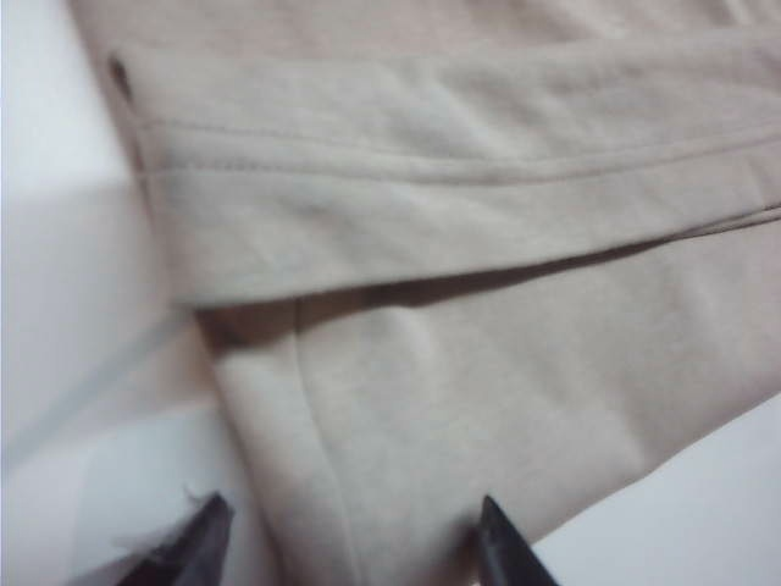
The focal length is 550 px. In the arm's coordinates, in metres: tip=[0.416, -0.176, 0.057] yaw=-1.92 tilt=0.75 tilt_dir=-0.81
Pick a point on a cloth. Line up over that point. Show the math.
Cloth: pixel (470, 237)
Where the gripper would land: (332, 505)
Gap right in the image ≈ 0.030 m
Gap up in the image ≈ 0.055 m
Image right, in the arm's axes = (cos(yaw), sin(yaw)) = (cos(-1.92), sin(-1.92)) = (-0.342, -0.940)
Image up, in the arm's axes = (-sin(yaw), cos(yaw)) = (0.940, -0.342)
Move = gap right · image right + gap up · image up = 0.030 · (-0.342, -0.940) + 0.055 · (0.940, -0.342) = (0.041, -0.047) m
Goal = tip + move = (0.416, -0.176) + (0.041, -0.047) = (0.457, -0.223) m
Length of the move = √(0.041² + (-0.047)²) = 0.062 m
Lined up to begin with (within 0.02 m)? 0.062 ≥ 0.02, so no
